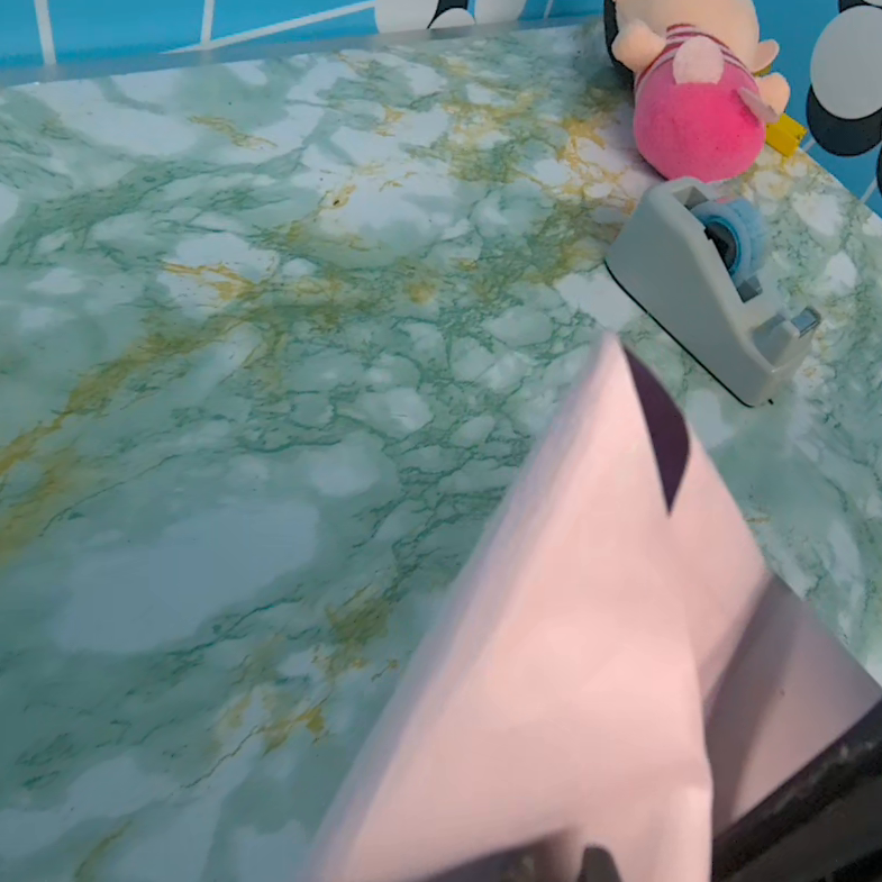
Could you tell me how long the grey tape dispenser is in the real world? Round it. about 11cm
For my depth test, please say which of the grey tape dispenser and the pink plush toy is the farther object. the pink plush toy
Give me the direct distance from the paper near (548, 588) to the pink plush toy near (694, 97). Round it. about 43cm
